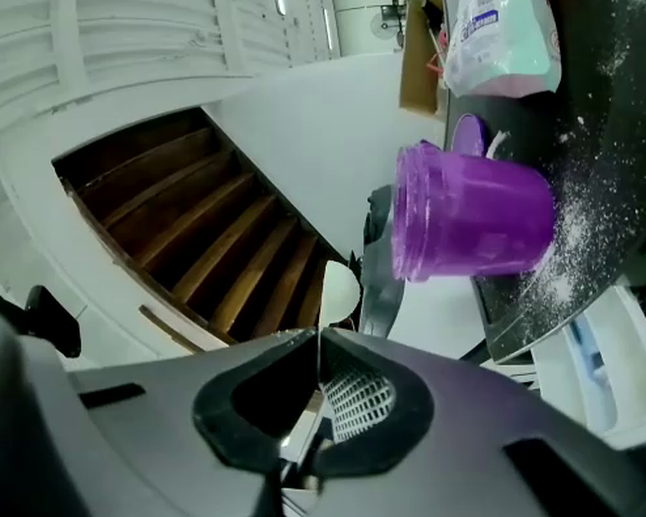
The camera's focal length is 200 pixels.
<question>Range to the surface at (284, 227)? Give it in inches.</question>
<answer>65.7 inches, roughly.</answer>
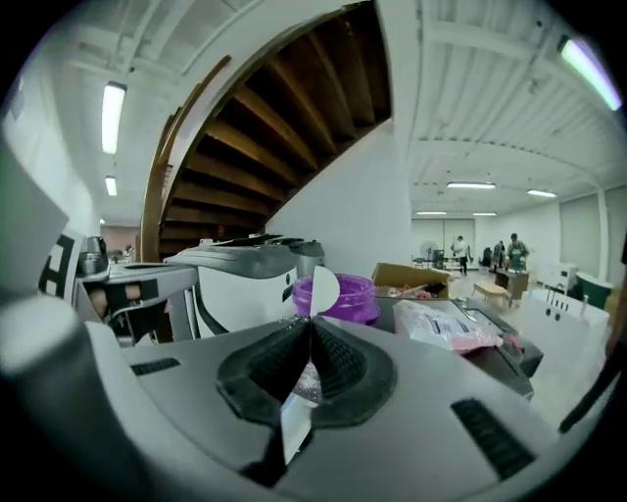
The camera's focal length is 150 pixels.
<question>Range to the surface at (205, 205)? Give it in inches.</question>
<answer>49.8 inches, roughly.</answer>
